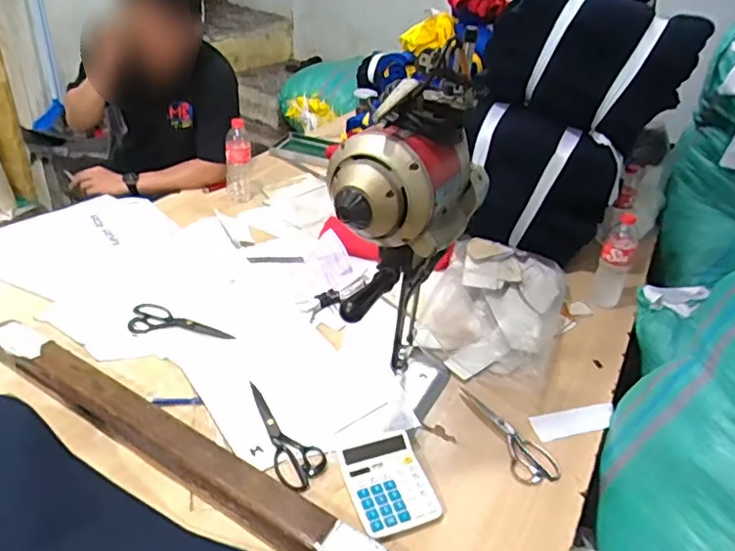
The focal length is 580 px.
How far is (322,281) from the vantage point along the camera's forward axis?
1.229m

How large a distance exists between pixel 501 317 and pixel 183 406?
0.635 m

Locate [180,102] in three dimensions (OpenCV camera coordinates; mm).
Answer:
(-501, -464, 1547)

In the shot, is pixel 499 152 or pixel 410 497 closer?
pixel 410 497

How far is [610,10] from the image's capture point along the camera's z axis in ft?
3.691

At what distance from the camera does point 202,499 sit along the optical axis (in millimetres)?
804

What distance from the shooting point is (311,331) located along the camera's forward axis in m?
1.127

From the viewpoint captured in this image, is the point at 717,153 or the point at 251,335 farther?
the point at 717,153

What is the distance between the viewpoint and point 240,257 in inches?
52.00

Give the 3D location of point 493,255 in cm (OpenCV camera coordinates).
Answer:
(27.8, -4.4, 127.9)

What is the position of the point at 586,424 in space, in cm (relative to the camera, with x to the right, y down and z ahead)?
(37.8, 25.7, 99.5)

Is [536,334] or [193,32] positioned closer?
[536,334]

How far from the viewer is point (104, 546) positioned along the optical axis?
697mm

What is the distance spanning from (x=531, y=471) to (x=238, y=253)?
78.7 centimetres

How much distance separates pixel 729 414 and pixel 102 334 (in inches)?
40.35

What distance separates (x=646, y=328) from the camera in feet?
4.110

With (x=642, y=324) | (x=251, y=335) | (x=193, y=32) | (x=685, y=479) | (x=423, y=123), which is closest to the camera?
(x=423, y=123)

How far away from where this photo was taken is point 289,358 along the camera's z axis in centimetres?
106.1

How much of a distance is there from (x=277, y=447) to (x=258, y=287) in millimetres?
421

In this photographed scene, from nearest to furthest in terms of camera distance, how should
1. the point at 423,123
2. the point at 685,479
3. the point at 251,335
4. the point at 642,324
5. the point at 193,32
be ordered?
the point at 423,123
the point at 685,479
the point at 251,335
the point at 642,324
the point at 193,32

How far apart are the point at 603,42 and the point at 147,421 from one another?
107.9cm

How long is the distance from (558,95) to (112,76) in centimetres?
106.2

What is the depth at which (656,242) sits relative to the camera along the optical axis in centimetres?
159.7
